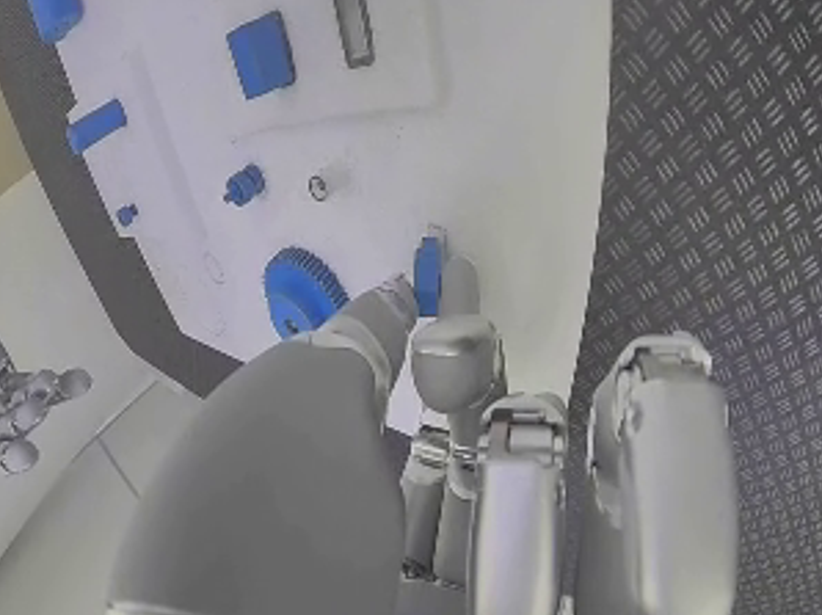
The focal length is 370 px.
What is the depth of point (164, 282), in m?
0.335
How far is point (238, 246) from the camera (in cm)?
22.6
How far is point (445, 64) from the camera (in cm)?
10.1
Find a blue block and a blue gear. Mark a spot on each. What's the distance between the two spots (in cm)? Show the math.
Blue block: pixel (260, 48), depth ≈ 11.2 cm
Blue gear: pixel (302, 288), depth ≈ 19.0 cm
Difference in the image plane ≈ 5.8 cm
Depth difference = 19.0 − 11.2 = 7.8 cm
Total distance = √(difference in the image plane² + depth difference²) = √(5.8² + 7.8²) = 9.7 cm
